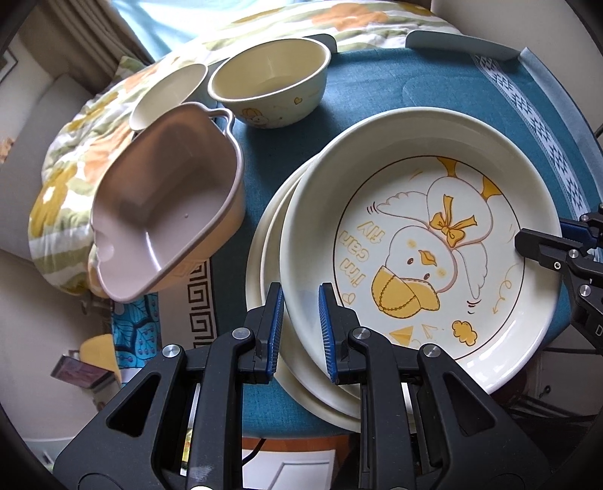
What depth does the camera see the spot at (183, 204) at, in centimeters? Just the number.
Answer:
18.9
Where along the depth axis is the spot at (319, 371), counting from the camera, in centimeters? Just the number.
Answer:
9.8
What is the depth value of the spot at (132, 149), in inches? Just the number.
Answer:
6.2
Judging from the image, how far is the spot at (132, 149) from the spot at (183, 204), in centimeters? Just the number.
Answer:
7.5
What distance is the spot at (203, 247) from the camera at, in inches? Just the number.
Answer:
4.8
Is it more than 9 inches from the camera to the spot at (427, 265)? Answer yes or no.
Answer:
no
